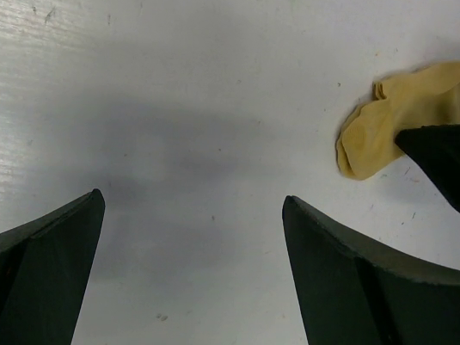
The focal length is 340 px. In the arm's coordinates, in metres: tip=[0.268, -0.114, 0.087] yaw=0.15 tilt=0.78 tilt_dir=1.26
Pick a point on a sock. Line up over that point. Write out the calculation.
Sock: pixel (396, 120)
Going straight down, the gripper lands at: (148, 166)
Offset right in the picture ≈ 0.203 m
Offset up in the picture ≈ 0.027 m
Picture right, in the arm's axes = (cos(yaw), sin(yaw)) = (cos(0.15), sin(0.15)) = (0.989, 0.149)
Picture up, in the arm's axes = (-sin(yaw), cos(yaw)) = (-0.149, 0.989)
Move = offset right × picture right + offset up × picture up = 0.203 × (0.989, 0.149) + 0.027 × (-0.149, 0.989) = (0.197, 0.057) m
Target = tip + move = (0.268, -0.114) + (0.197, 0.057) = (0.465, -0.057) m
Length of the move = √(0.197² + 0.057²) = 0.205 m
Lined up before moving (within 0.02 m)? 0.205 ≥ 0.02, so no
